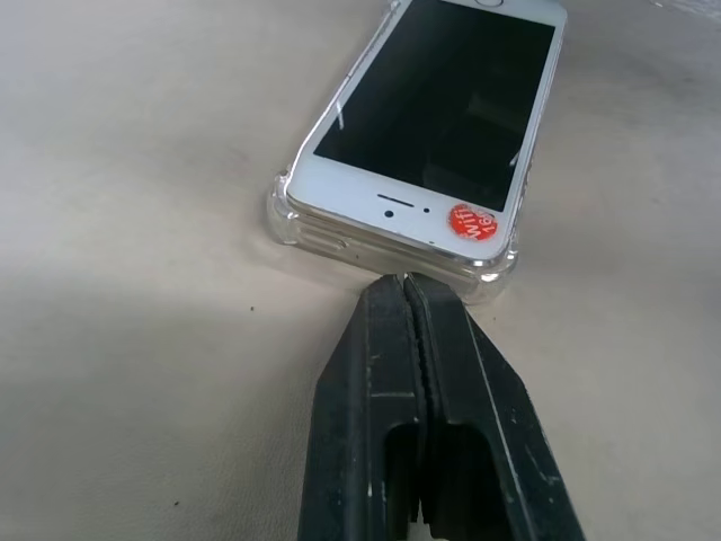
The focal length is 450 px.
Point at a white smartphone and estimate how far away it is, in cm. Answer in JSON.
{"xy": [417, 154], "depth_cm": 11.3}
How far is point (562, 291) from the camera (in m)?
0.11
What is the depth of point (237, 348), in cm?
9.6
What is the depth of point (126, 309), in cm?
9.8
